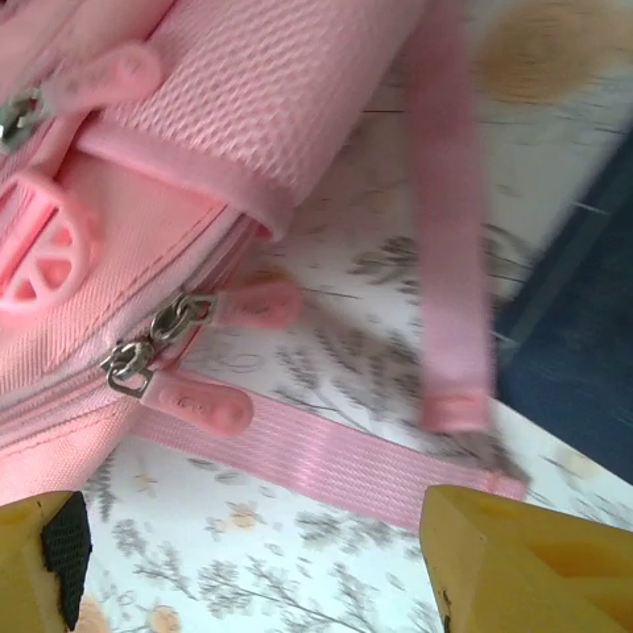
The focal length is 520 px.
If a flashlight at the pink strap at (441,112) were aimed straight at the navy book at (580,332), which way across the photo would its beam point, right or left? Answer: Right.
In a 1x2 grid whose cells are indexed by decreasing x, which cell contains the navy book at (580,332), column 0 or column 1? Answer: Column 0.
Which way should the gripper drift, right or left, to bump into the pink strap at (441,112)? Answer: Right.
